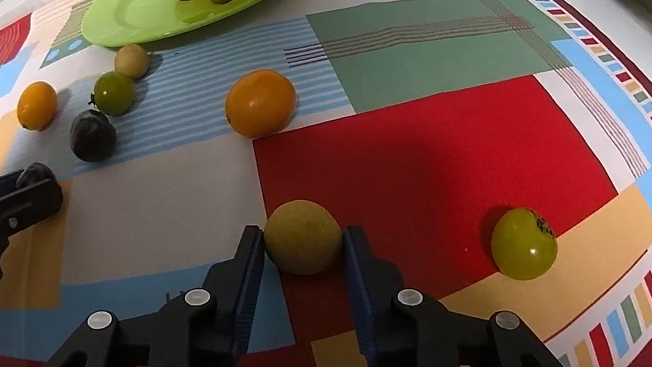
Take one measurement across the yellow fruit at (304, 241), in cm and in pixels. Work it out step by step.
Actual size ≈ 2.7 cm
Edges: (297, 200), (310, 275)
Size in pixels = √((310 − 297)² + (275 − 200)²) = 76 px
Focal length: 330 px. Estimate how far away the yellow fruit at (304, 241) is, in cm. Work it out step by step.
Distance = focal length × actual size / size in pixels = 330 × 2.7 / 76 = 11.7 cm
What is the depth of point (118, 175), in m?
0.16
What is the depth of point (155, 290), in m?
0.12
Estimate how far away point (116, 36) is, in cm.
22.7
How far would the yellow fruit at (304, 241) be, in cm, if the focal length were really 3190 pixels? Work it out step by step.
Distance = focal length × actual size / size in pixels = 3190 × 2.7 / 76 = 113.3 cm
